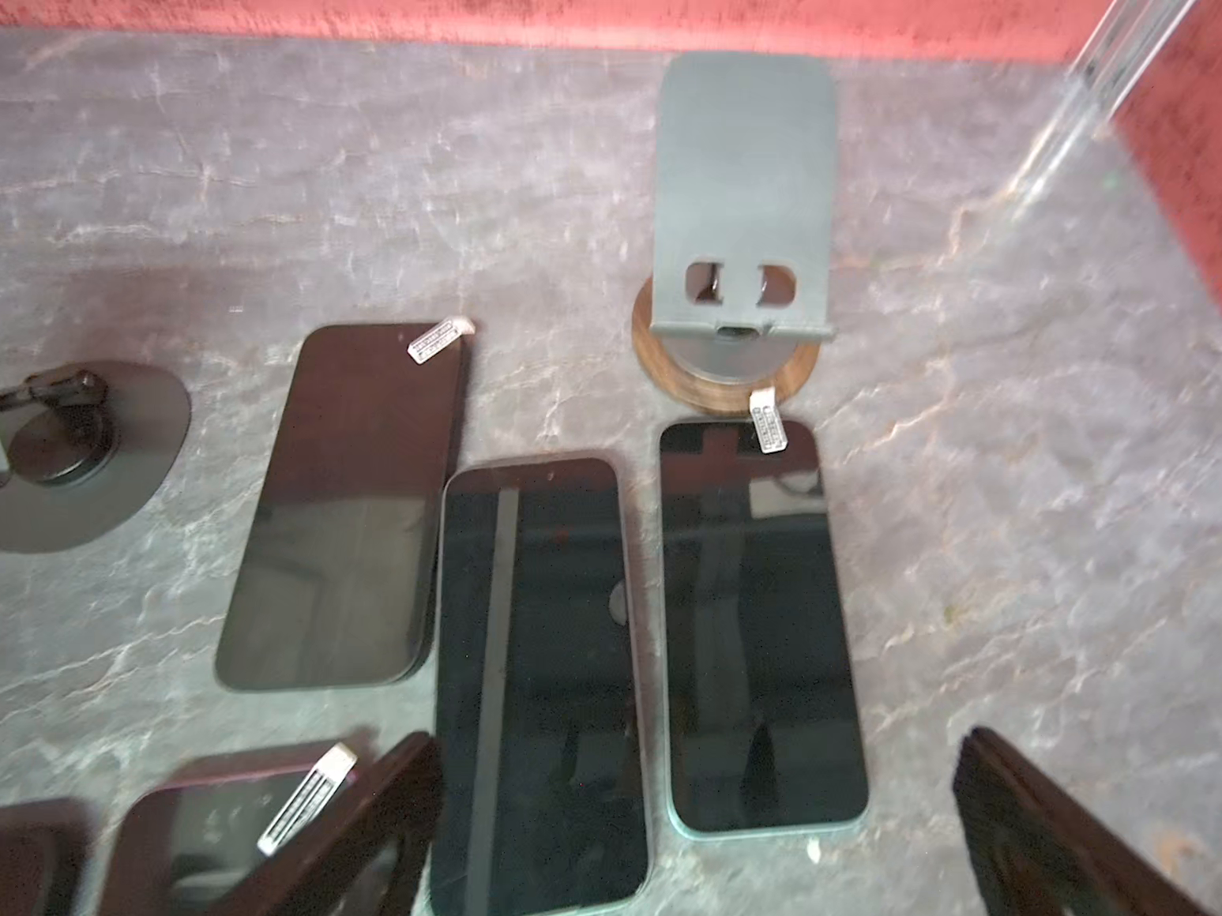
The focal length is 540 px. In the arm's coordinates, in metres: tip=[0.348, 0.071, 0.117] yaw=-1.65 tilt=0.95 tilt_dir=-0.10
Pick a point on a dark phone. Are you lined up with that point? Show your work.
Dark phone: at (766, 748)
Going straight down, the gripper lands at: (677, 761)
Offset right in the picture ~ 0.032 m
Offset up in the picture ~ 0.004 m
Picture right, in the arm's axes = (cos(yaw), sin(yaw)) = (cos(-1.65), sin(-1.65)) = (-0.079, -0.997)
Picture up, in the arm's axes = (-sin(yaw), cos(yaw)) = (0.997, -0.079)
Move = offset right * picture right + offset up * picture up = 0.032 * (-0.079, -0.997) + 0.004 * (0.997, -0.079) = (0.001, -0.032) m
New position = tip + move = (0.348, 0.071) + (0.001, -0.032) = (0.349, 0.039) m
Distance to move = sqrt(0.001**2 + (-0.032)**2) = 0.032 m
Lined up (within 0.02 m)? 0.032 >= 0.02, so no
